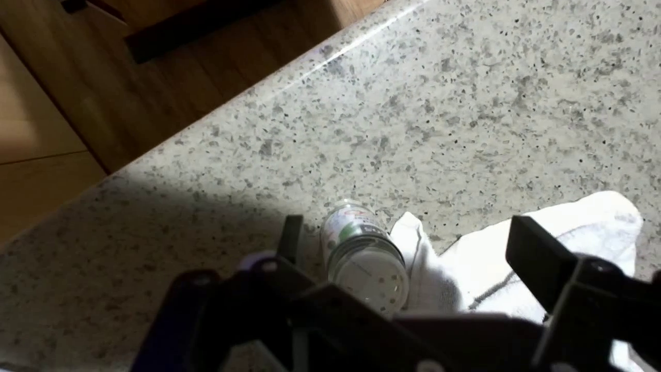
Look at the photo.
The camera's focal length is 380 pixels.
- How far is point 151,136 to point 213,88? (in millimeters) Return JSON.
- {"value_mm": 215}
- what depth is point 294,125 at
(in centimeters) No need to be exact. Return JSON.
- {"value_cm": 28}
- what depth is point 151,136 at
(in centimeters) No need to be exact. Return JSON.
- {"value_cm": 104}
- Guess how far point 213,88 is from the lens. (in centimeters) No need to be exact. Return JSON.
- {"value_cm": 104}
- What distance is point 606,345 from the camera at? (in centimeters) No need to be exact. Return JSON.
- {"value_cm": 8}
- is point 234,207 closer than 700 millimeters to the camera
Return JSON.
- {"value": true}
